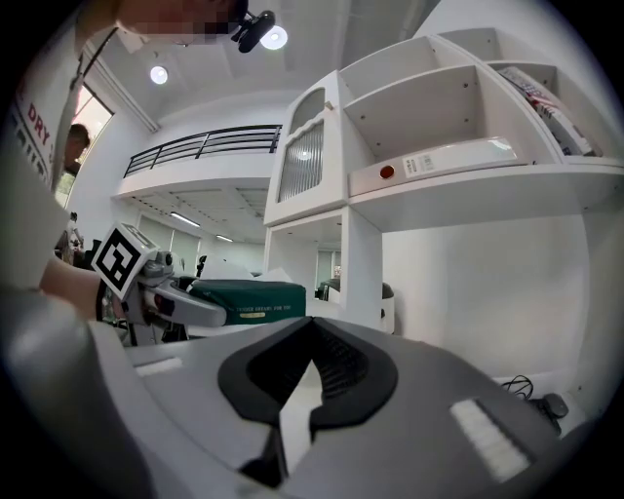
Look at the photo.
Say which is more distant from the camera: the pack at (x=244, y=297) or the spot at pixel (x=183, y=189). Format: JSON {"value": "spot at pixel (x=183, y=189)"}
